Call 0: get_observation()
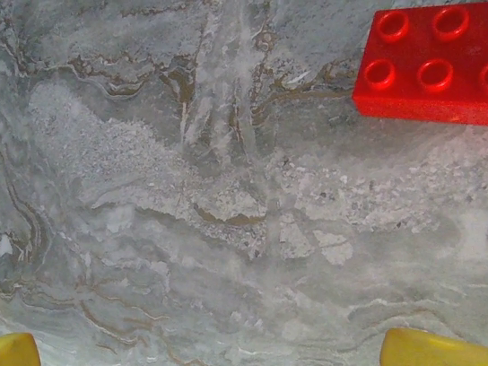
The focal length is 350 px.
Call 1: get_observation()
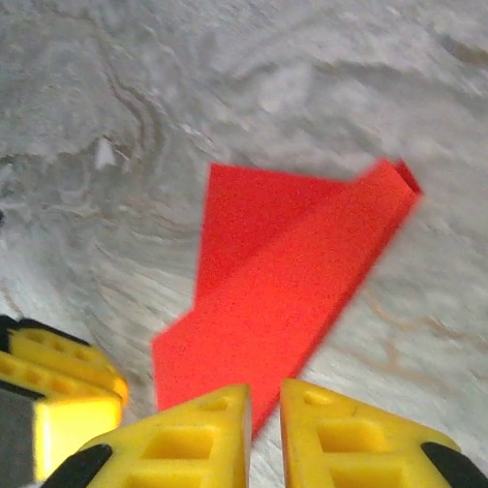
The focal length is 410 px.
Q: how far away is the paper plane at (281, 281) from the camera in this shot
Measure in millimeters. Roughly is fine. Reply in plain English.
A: Somewhere near 147 millimeters.
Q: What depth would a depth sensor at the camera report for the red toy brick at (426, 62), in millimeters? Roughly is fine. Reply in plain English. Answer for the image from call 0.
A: Depth: 108 millimeters.
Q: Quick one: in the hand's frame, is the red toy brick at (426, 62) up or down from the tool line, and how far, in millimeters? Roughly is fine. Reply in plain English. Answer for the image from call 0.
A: 69 millimeters up.
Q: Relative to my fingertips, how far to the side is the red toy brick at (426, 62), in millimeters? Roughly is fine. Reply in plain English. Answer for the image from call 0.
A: Looks like 68 millimeters right.
